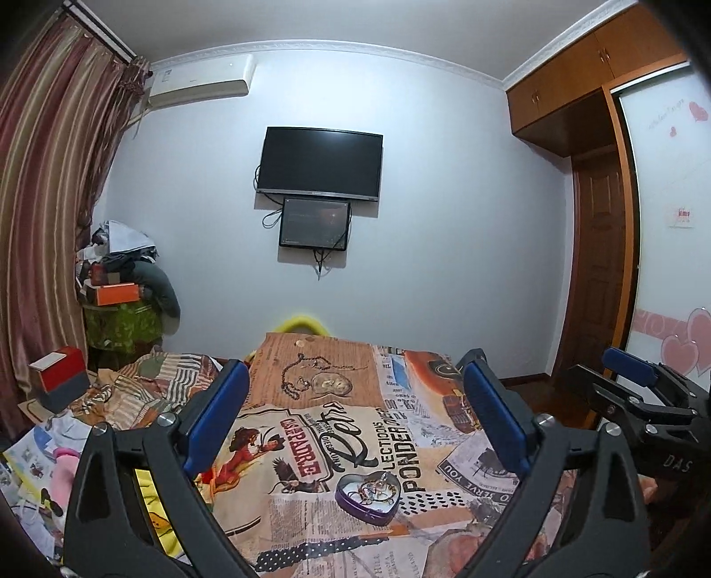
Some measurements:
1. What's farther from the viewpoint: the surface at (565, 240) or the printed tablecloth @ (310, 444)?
The surface at (565, 240)
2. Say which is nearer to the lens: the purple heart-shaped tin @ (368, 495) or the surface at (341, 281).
The purple heart-shaped tin @ (368, 495)
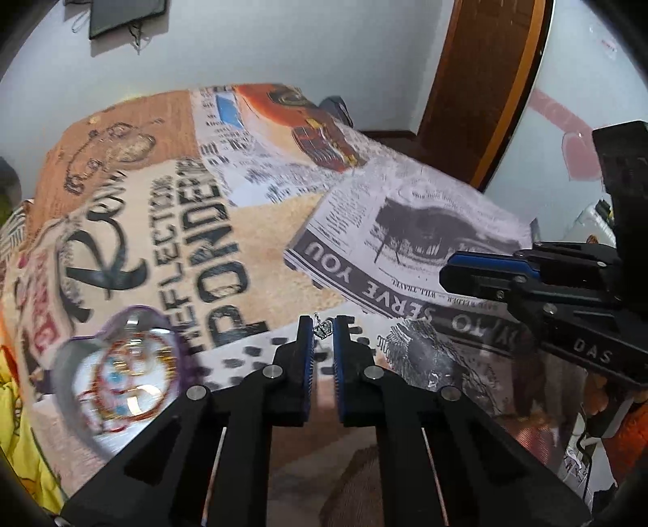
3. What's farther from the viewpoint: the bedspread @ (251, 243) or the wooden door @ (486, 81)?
The wooden door
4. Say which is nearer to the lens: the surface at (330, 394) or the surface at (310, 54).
The surface at (330, 394)
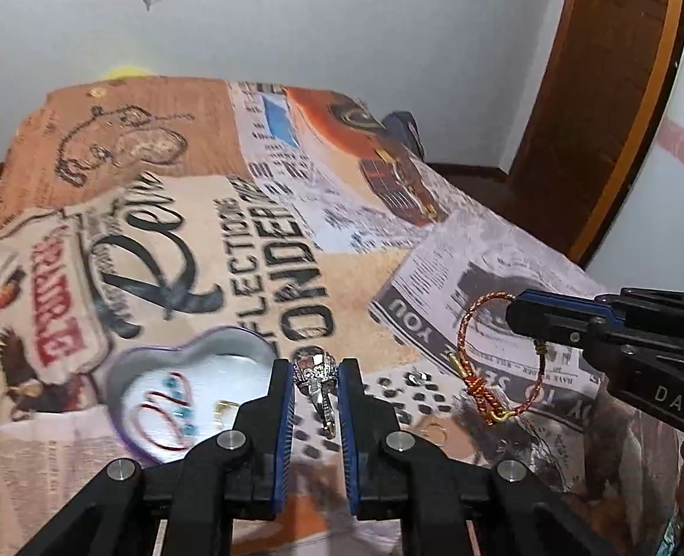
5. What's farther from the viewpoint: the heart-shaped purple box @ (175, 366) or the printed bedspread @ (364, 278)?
The printed bedspread
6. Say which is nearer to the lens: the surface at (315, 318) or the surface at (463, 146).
The surface at (315, 318)
